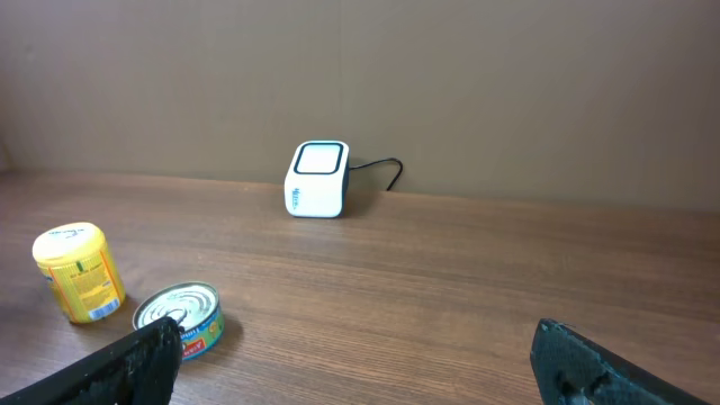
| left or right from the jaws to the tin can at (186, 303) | left |
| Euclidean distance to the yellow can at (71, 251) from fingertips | 359 millimeters |
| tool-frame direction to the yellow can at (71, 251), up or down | down |
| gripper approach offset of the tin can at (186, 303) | 197 millimeters |
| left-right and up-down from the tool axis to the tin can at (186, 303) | left: 161 millimeters, then down: 157 millimeters |
